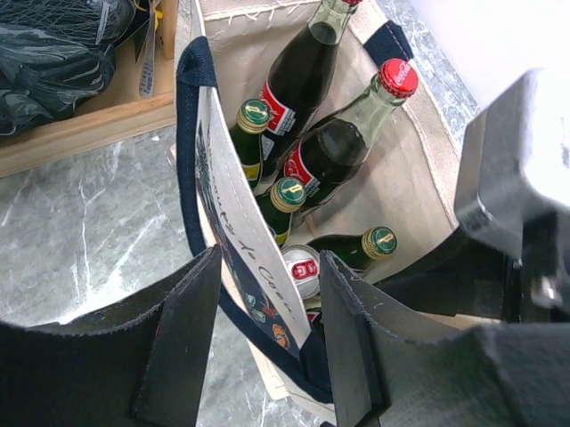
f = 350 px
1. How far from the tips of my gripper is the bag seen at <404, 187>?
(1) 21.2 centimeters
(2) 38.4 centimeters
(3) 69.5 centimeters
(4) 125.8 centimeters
1
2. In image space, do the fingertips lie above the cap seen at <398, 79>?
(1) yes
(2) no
2
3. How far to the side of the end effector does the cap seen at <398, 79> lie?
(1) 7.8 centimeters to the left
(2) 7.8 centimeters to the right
2
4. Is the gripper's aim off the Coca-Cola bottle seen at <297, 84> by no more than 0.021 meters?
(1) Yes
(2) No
2
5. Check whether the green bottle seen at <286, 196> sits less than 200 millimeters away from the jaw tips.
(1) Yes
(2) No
1
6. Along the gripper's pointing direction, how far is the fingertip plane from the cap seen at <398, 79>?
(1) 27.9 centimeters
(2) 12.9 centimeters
2
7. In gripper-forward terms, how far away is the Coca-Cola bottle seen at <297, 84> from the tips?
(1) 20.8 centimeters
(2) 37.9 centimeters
1
